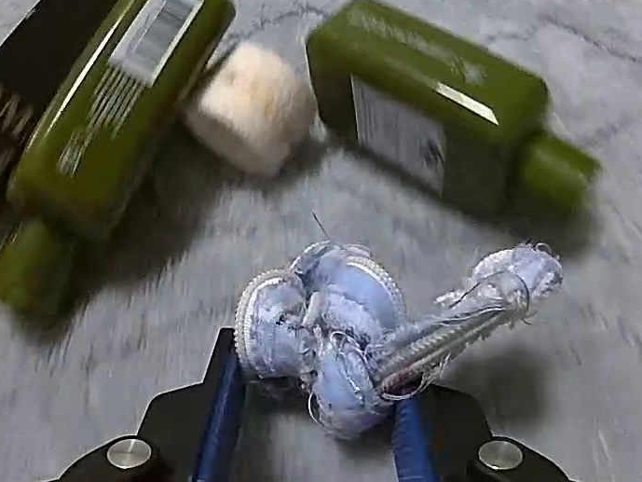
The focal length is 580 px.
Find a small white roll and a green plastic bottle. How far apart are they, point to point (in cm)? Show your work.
Small white roll: pixel (250, 114), depth ~ 15.2 cm
Green plastic bottle: pixel (441, 109), depth ~ 13.0 cm
Difference across the image ~ 4.7 cm
Depth difference = 15.2 - 13.0 = 2.2 cm
Straight-line distance = sqrt(difference across the image**2 + depth difference**2) = sqrt(4.7**2 + 2.2**2) = 5.2 cm
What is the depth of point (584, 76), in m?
0.175
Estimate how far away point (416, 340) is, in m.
0.095
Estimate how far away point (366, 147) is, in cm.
16.2
